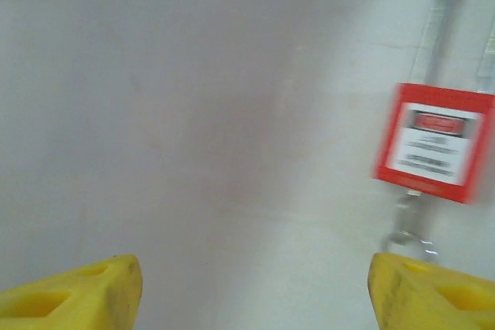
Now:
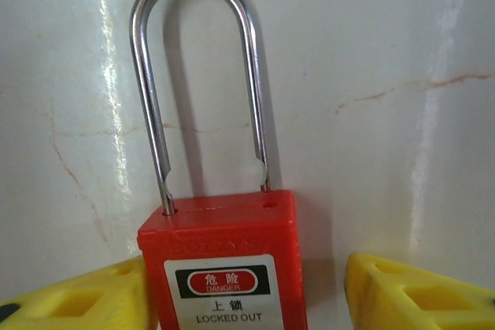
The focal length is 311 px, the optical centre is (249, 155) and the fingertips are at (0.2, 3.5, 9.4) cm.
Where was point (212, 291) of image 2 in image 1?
[427, 128]
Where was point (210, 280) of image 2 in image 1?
[429, 120]
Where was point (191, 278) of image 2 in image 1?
[418, 116]
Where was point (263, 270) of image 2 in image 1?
[470, 122]
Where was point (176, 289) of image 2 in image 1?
[405, 121]
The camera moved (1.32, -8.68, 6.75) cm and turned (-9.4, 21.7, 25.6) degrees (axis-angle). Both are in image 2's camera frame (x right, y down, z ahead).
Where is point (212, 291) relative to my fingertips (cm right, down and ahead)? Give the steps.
Same point in image 1: (427, 128)
Lens distortion: small
Without the rotation = (427, 128) rotated by (9.4, -21.7, -25.6) degrees = (264, 38)
Shift in y = 38 - 291 = -253 px
Pixels from centre = 38 - 155 = -117 px
Depth = (focal length * move down - pixels from centre * move ahead) / shift = (311 * (-8.68) - (-117) * 6.75) / (-253) = (-2699.48 - (-789.75)) / (-253) = -1909.73 / (-253) = 7.5 cm
Right of the camera = (x - centre x) * depth / focal length = (212 - 249) * 7.5 / 311 = -0.9 cm
Down from the camera = (y - centre y) * depth / focal length = (291 - 155) * 7.5 / 311 = 3.3 cm
From the fingertips = (right, down, depth) - fingertips = (-0.9, 3.3, 7.5) - (0.2, 3.5, 9.4) = (-1.1, -0.2, -1.9) cm
If I closed now, would that point be between the fingertips? yes
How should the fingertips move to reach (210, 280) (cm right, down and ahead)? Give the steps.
Same point in image 1: (429, 120)
Lens distortion: small
Without the rotation = (429, 120) rotated by (9.4, -21.7, -25.6) degrees = (263, 30)
Shift in y = 30 - 280 = -250 px
Pixels from centre = 30 - 155 = -125 px
Depth = (focal length * move down - pixels from centre * move ahead) / shift = (311 * (-8.68) - (-125) * 6.75) / (-250) = (-2699.48 - (-843.75)) / (-250) = -1855.73 / (-250) = 7.4 cm
Right of the camera = (x - centre x) * depth / focal length = (210 - 249) * 7.4 / 311 = -0.9 cm
Down from the camera = (y - centre y) * depth / focal length = (280 - 155) * 7.4 / 311 = 3.0 cm
From the fingertips = (right, down, depth) - fingertips = (-0.9, 3.0, 7.4) - (0.2, 3.5, 9.4) = (-1.1, -0.5, -2.0) cm
If I closed now, would that point be between the fingertips? maybe
